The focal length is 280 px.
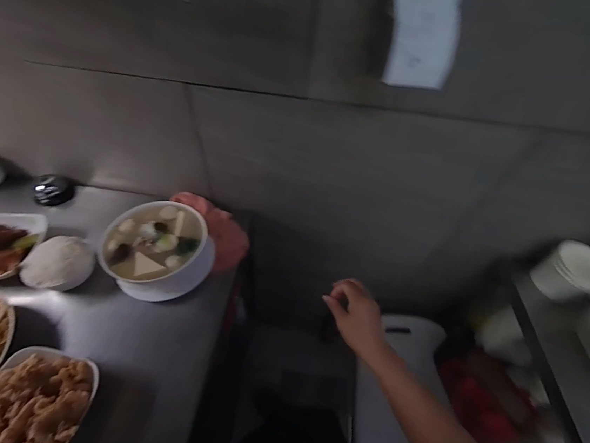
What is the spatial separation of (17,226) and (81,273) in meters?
0.238

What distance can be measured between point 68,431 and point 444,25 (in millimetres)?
694

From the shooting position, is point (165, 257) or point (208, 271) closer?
point (165, 257)

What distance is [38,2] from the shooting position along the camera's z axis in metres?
0.479

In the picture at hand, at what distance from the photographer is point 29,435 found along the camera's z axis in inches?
14.33

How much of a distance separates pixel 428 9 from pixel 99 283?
699 mm

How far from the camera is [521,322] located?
0.642m

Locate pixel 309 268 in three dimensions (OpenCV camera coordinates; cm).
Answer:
(4.5, 14.9, 87.5)

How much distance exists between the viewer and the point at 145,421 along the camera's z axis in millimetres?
458

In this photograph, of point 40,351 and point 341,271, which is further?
point 341,271

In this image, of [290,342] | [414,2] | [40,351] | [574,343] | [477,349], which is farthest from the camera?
[290,342]

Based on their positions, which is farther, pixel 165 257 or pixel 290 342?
pixel 290 342

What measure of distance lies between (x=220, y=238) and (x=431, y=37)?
0.509 metres

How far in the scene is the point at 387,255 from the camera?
2.689 feet

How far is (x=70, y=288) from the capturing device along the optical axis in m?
0.539

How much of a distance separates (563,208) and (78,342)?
3.236ft

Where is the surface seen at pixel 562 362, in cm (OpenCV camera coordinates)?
(59.1, 31.1, 61.0)

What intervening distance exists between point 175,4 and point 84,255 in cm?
46.8

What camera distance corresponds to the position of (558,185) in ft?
1.803

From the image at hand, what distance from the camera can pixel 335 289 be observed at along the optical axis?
18.30 inches

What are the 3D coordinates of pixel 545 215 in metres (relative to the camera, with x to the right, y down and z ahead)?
(0.534, -0.013, 0.588)

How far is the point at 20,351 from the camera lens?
429 millimetres

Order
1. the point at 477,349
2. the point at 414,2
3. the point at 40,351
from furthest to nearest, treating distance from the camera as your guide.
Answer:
1. the point at 477,349
2. the point at 40,351
3. the point at 414,2
